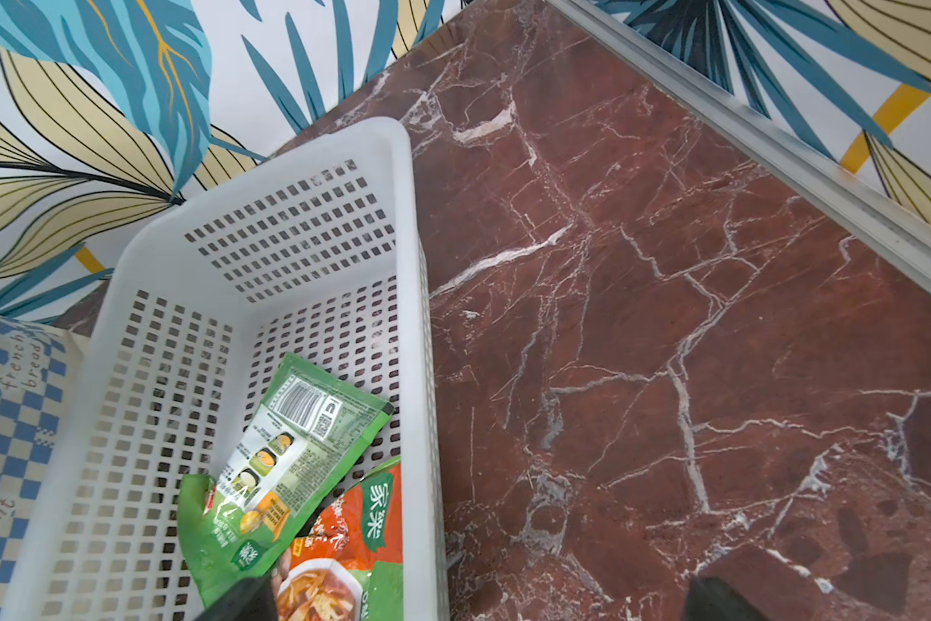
<question>Dragging the green packet at (316, 423) to the left in the image: away from the centre or toward the centre?
A: toward the centre
B: away from the centre</question>
<answer>B</answer>
<question>Should the camera pan right to bring the white perforated basket at (282, 264) to the centre of the shot?
A: no
B: yes</question>
<answer>A</answer>
<question>Scanning the image from left to right, would you reach the green packet at (316, 423) before or after the gripper?
A: before
B: after</question>
<answer>A</answer>
